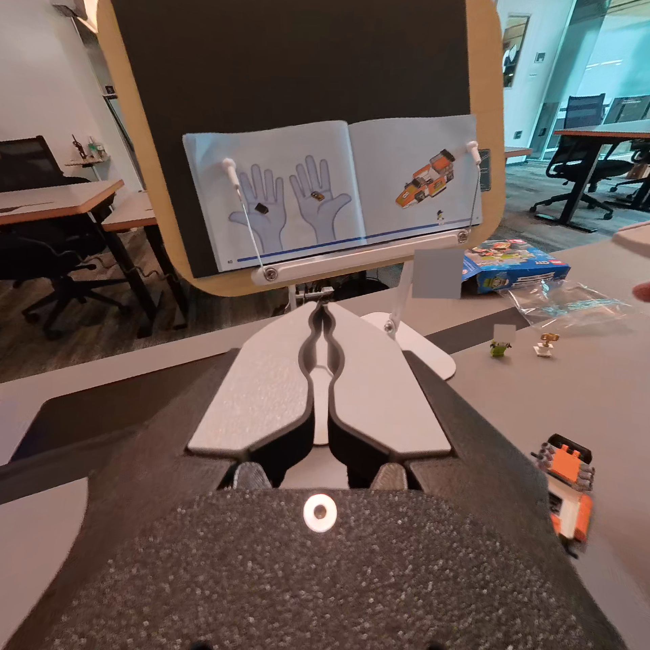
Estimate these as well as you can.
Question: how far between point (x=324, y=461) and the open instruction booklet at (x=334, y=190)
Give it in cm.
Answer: 25.6 cm

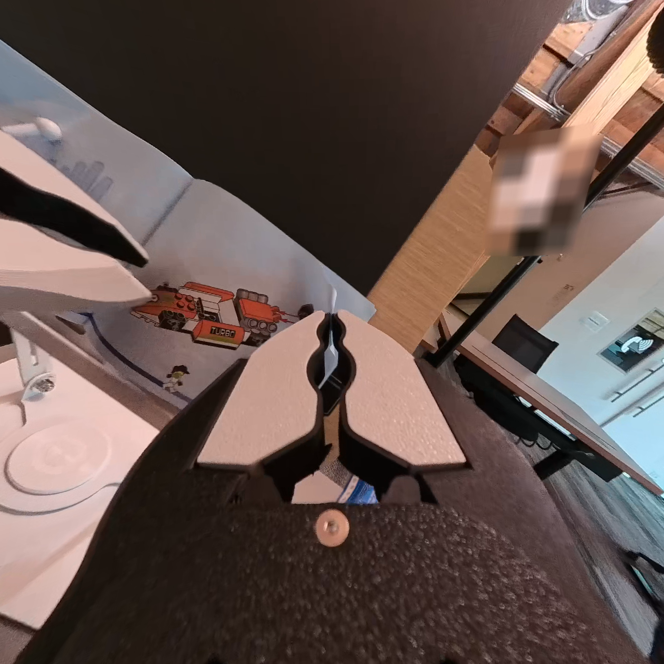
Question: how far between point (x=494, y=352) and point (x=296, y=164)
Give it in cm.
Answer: 188.5 cm

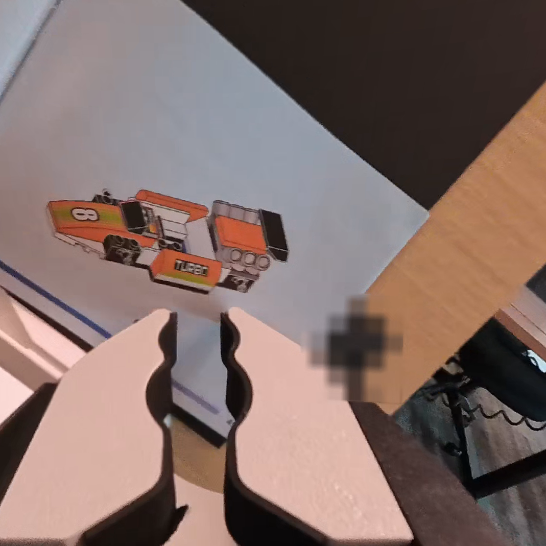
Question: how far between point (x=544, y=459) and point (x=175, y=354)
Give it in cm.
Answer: 232.2 cm

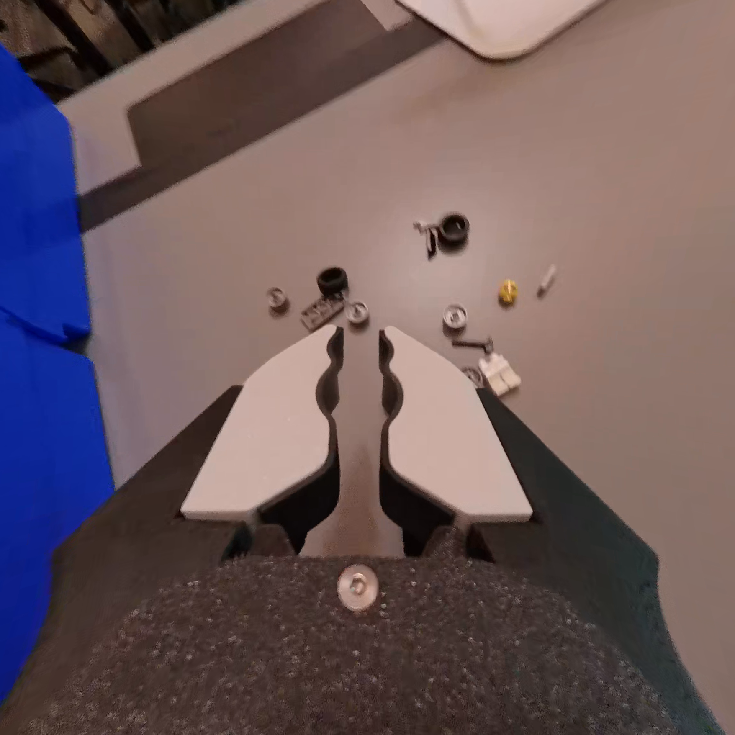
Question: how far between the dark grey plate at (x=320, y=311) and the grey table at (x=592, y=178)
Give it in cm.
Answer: 20.0 cm

